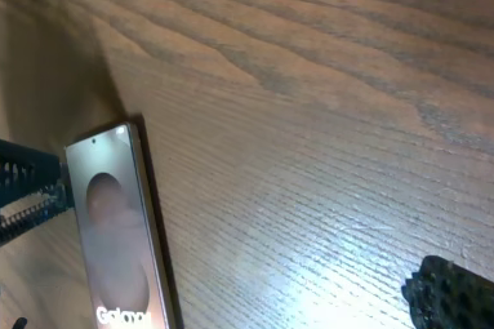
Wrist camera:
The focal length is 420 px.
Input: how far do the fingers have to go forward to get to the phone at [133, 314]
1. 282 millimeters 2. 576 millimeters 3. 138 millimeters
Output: 3
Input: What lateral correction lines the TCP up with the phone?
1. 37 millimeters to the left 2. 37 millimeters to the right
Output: 1
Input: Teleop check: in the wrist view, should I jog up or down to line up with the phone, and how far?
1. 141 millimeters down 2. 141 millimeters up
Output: 1
